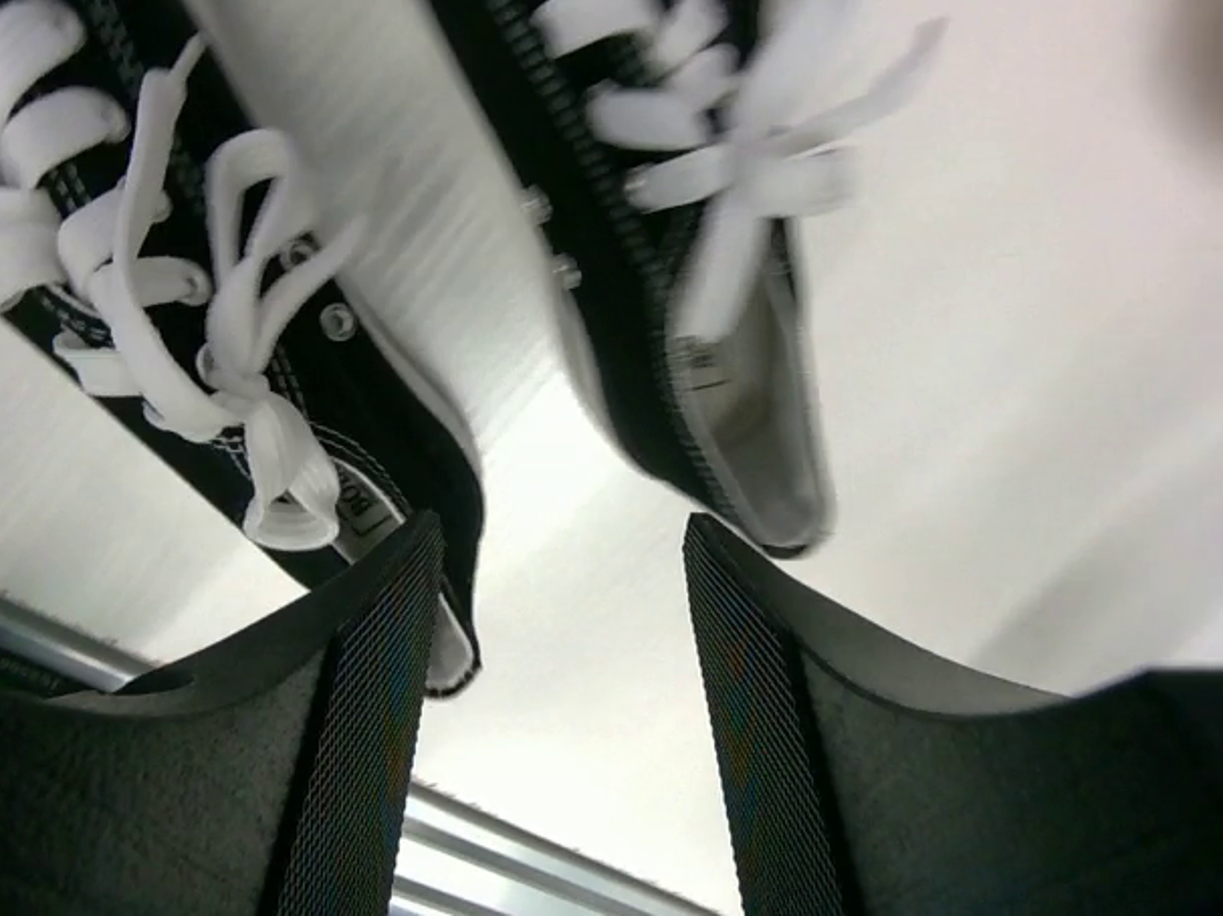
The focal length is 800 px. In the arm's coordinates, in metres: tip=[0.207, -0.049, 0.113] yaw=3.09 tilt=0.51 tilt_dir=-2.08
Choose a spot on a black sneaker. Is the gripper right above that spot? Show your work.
Black sneaker: pixel (114, 208)
Spot straight below the gripper: (481, 358)
Offset right in the image ≈ -0.072 m
Offset up in the image ≈ 0.057 m
Image right, in the arm's axes = (cos(yaw), sin(yaw)) = (cos(3.09), sin(3.09)) = (-0.999, 0.052)
Image up, in the arm's axes = (-sin(yaw), cos(yaw)) = (-0.052, -0.999)
Move = offset right × image right + offset up × image up = -0.072 × (-0.999, 0.052) + 0.057 × (-0.052, -0.999) = (0.069, -0.061) m
Target = tip + move = (0.207, -0.049) + (0.069, -0.061) = (0.276, -0.110) m
Length of the move = √(0.069² + (-0.061)²) = 0.092 m
Lined up (within 0.02 m)? 0.092 ≥ 0.02, so no
